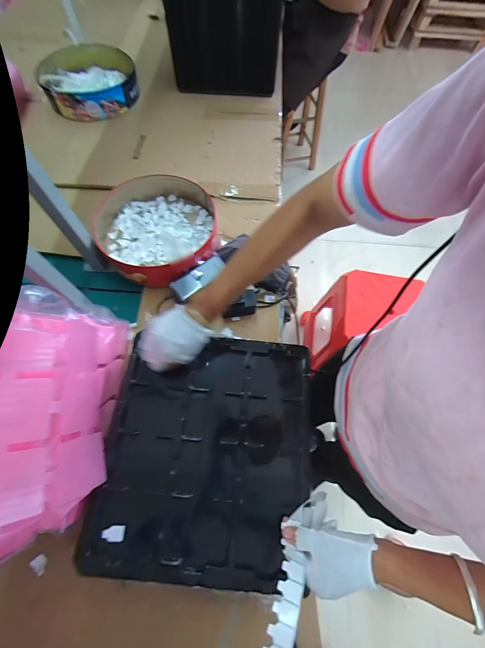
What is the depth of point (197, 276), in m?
0.603
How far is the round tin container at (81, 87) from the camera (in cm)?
91.9
